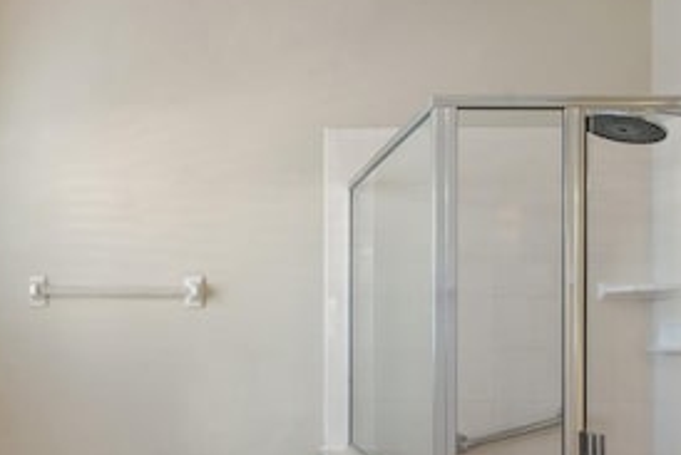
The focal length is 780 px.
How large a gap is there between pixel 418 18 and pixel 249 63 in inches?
24.7

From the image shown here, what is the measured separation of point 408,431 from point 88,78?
1680 millimetres

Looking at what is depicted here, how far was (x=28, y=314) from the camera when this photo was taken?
2682mm

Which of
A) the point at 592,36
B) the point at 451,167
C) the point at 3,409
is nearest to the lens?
the point at 451,167

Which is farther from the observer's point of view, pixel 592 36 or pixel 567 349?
pixel 592 36

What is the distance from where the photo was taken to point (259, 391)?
278 centimetres

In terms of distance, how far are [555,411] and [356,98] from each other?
1357 mm

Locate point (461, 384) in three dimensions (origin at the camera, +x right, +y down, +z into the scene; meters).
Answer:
(0.32, 0.43, 2.16)

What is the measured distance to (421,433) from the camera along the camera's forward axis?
2.07 meters

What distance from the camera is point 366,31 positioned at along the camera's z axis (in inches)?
118

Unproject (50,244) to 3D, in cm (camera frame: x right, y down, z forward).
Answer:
(-104, 6, 272)

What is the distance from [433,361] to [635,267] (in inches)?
25.2

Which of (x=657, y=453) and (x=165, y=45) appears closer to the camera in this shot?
(x=657, y=453)

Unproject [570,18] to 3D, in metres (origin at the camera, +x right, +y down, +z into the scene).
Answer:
(0.79, -0.73, 3.12)

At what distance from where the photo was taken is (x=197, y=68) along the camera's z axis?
2880mm

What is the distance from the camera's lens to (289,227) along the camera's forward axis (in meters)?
2.87

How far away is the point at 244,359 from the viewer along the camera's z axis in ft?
9.14

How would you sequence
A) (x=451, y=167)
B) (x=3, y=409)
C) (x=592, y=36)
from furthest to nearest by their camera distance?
(x=592, y=36)
(x=3, y=409)
(x=451, y=167)

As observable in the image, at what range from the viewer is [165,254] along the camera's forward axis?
9.11ft

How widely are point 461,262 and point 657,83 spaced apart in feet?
4.37

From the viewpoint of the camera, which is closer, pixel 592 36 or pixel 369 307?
pixel 369 307

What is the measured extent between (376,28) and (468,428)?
152 cm

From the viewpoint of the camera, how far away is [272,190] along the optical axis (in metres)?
2.87
